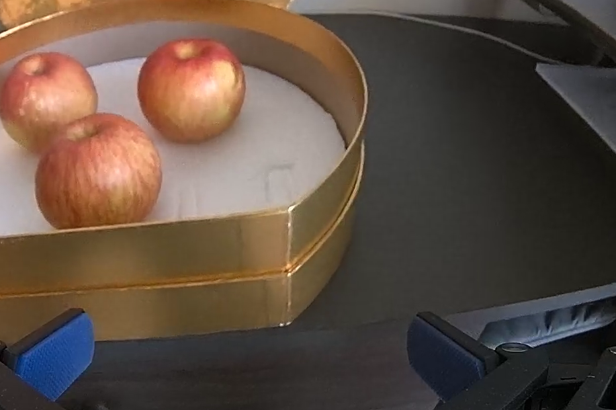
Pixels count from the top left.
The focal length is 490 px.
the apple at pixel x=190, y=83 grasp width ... 78 mm.
